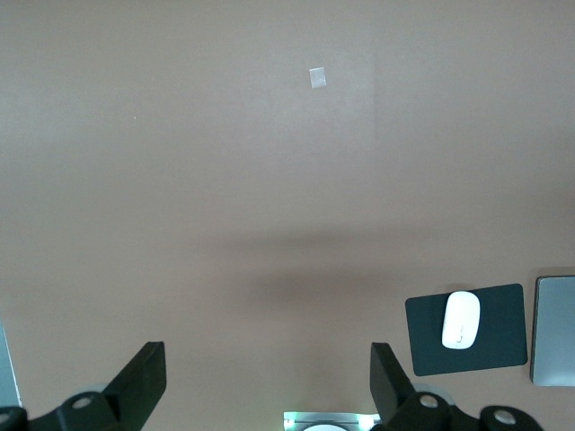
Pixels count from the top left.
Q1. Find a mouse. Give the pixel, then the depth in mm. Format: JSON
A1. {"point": [461, 319], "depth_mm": 623}

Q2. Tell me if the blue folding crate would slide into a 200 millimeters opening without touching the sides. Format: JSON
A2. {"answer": null}

